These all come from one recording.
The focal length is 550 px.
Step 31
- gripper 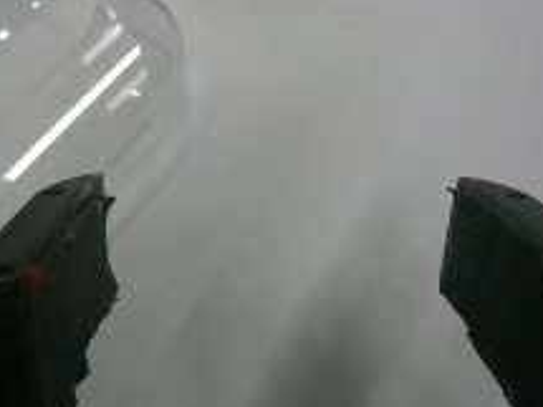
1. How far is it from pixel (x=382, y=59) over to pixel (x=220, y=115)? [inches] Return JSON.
{"value_in": 2.0}
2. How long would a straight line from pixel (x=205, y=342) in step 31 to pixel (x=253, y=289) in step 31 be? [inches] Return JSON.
{"value_in": 0.7}
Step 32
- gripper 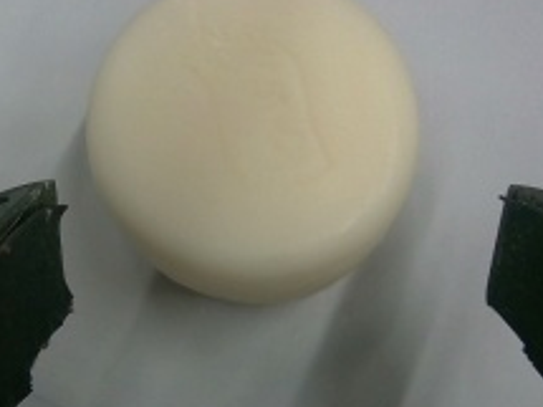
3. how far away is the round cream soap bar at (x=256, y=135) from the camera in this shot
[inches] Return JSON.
{"value_in": 3.9}
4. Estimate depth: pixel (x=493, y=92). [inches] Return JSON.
{"value_in": 5.7}
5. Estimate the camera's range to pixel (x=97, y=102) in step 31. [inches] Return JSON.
{"value_in": 6.0}
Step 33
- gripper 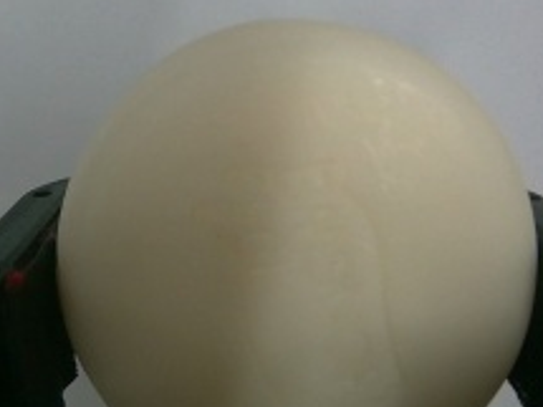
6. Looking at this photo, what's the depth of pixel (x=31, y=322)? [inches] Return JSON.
{"value_in": 2.8}
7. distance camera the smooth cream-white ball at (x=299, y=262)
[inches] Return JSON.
{"value_in": 2.7}
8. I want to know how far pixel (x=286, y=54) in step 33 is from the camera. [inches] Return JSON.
{"value_in": 2.7}
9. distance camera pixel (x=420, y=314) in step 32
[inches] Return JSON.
{"value_in": 5.1}
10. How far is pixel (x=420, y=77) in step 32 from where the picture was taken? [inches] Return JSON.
{"value_in": 5.7}
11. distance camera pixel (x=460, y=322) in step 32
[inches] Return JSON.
{"value_in": 5.1}
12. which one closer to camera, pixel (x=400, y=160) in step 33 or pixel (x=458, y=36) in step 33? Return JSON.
{"value": "pixel (x=400, y=160) in step 33"}
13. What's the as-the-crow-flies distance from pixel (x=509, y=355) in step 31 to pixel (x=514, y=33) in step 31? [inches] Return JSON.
{"value_in": 4.7}
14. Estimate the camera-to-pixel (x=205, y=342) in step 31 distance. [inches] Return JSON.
{"value_in": 5.0}
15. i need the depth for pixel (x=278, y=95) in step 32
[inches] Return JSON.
{"value_in": 4.0}
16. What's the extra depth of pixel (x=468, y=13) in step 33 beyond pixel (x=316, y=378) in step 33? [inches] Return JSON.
{"value_in": 2.6}
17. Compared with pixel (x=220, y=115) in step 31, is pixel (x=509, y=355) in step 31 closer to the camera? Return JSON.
{"value": true}
